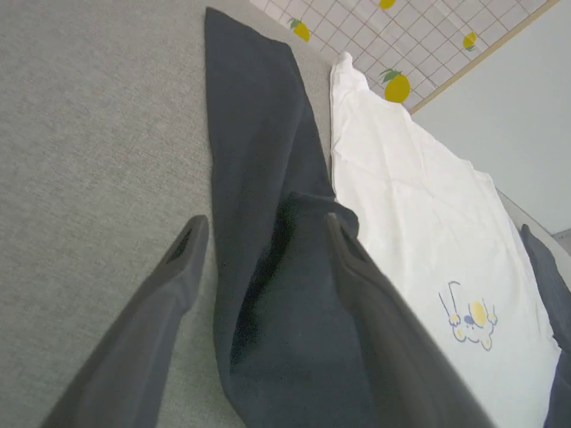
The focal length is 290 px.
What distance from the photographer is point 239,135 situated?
0.769 ft

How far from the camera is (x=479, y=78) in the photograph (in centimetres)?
98.4

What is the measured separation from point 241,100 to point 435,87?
812 mm

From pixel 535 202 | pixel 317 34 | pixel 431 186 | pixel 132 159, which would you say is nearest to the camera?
pixel 132 159

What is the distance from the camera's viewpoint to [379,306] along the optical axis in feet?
0.252

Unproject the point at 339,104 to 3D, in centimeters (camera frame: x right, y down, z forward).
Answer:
(6.2, -12.7, 34.0)

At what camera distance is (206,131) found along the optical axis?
221mm

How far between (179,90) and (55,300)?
0.172 meters

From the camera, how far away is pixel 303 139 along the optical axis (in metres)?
0.271

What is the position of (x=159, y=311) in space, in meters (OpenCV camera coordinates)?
(-0.031, 0.024, 0.070)

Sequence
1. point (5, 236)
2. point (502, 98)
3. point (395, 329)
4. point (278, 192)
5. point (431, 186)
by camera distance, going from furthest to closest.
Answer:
point (502, 98) → point (431, 186) → point (278, 192) → point (5, 236) → point (395, 329)

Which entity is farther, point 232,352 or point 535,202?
point 535,202

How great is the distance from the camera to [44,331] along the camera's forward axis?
0.407ft

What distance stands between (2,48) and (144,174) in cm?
12.2

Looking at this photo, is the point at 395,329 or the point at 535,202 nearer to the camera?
the point at 395,329

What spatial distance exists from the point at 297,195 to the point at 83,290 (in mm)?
151

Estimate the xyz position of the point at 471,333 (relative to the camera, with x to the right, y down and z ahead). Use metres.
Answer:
(0.174, 0.112, 0.293)

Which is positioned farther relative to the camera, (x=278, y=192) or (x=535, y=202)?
(x=535, y=202)

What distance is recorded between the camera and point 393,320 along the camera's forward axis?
2.86 inches

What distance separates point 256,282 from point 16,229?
13.4 cm

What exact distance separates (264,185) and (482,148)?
4.134ft

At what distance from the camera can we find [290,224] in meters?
0.213

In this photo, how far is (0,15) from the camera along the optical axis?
0.544 ft
